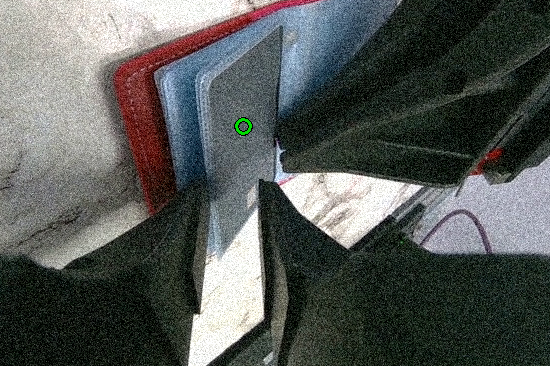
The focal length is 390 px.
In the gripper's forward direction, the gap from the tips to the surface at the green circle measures twenty-two millimetres.
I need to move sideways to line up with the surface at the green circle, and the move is four millimetres to the right.
